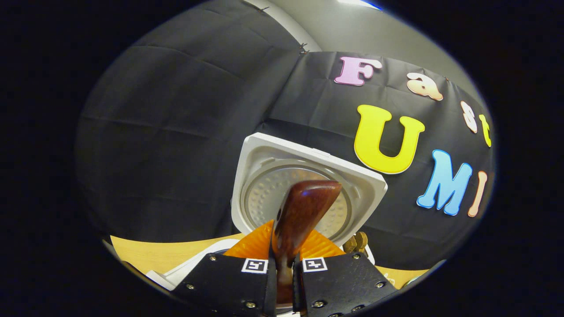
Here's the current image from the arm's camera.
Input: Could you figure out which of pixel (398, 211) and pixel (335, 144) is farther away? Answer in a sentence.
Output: Of the pair pixel (398, 211) and pixel (335, 144), the one farther out is pixel (335, 144).
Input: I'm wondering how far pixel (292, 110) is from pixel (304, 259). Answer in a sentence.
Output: Going straight from pixel (304, 259) to pixel (292, 110) covers 32.8 in.
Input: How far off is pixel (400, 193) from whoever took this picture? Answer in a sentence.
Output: The distance from the camera to pixel (400, 193) comes out to 17.0 in.
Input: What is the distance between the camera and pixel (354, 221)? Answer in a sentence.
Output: From the lens, pixel (354, 221) is about 7.4 in away.
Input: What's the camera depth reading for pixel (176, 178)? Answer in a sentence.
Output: In camera coordinates, pixel (176, 178) has a depth of 29.9 in.
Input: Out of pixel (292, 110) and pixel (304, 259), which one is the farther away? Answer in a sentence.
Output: Checking pixel (292, 110) against pixel (304, 259), the farther from the camera turns out to be pixel (292, 110).
